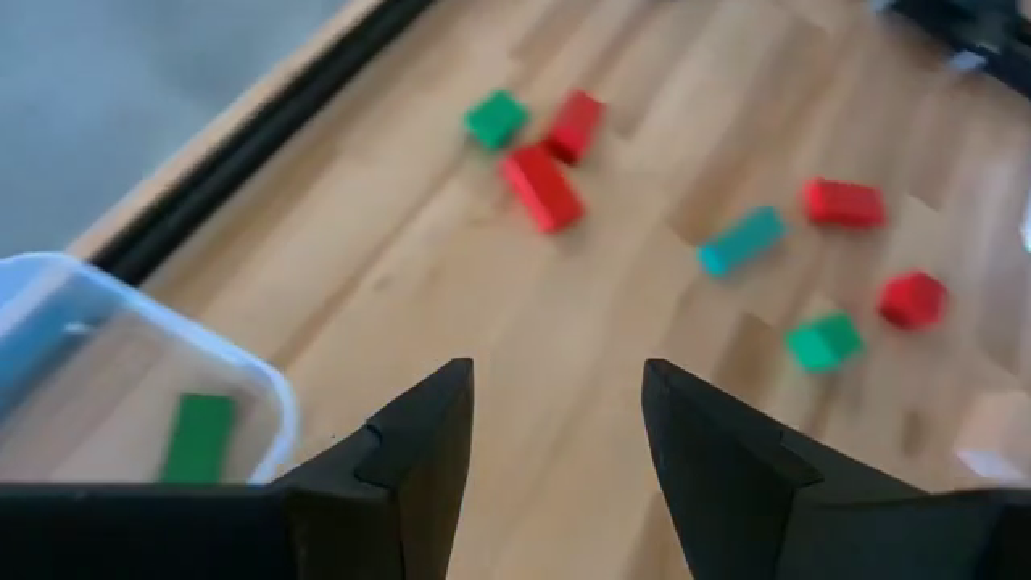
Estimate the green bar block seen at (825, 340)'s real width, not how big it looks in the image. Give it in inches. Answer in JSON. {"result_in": 1.7}
